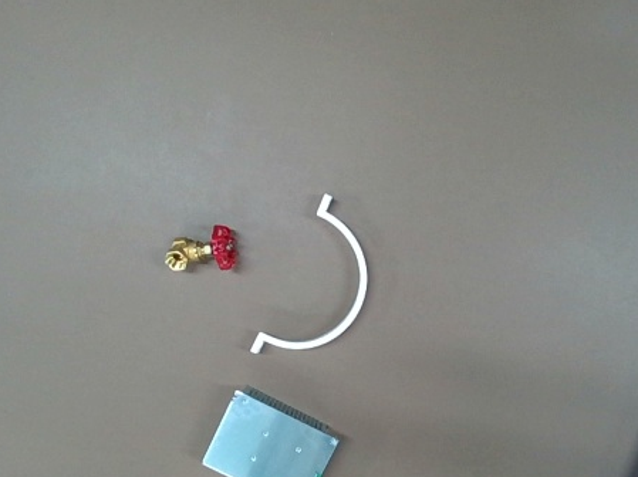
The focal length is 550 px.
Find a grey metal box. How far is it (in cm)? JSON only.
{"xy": [270, 450], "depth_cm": 63.2}
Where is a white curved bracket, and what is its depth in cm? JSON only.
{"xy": [363, 278], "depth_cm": 62.4}
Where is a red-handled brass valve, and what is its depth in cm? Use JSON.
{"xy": [202, 250], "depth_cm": 61.9}
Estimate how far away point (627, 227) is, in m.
0.62
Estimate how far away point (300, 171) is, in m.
0.63
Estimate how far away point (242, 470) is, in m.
0.64
